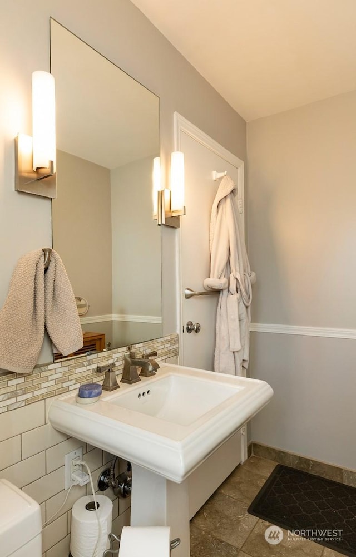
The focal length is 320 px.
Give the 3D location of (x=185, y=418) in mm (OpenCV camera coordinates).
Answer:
(29, 539, 1231)

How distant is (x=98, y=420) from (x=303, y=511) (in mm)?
1499

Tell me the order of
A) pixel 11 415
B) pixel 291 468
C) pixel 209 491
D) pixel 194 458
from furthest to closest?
pixel 291 468 → pixel 209 491 → pixel 11 415 → pixel 194 458

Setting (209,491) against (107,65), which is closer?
(107,65)

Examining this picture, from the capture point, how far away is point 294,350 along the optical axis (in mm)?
2250

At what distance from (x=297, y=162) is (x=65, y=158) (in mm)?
1698

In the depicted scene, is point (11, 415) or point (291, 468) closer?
point (11, 415)

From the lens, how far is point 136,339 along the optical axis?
141 centimetres

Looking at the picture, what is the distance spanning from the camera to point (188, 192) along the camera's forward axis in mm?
1769

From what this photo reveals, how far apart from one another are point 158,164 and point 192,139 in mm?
374

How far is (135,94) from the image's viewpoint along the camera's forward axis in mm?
1410

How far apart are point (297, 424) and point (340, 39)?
90.5 inches

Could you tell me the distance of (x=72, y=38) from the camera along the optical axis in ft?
3.68

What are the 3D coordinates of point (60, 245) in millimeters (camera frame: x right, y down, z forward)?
(-405, -115, 1103)

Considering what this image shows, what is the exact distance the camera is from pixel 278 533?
1589 millimetres

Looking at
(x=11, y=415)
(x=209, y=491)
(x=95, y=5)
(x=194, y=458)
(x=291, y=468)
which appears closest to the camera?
(x=194, y=458)

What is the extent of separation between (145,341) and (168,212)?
622 mm

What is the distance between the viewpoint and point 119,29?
133 cm

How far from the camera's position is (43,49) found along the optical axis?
1.04 meters

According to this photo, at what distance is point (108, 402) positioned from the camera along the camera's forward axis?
106cm

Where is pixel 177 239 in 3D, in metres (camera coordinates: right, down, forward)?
(0.00, -0.20, 1.66)

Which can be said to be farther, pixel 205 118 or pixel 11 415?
pixel 205 118

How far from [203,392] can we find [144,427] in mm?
451
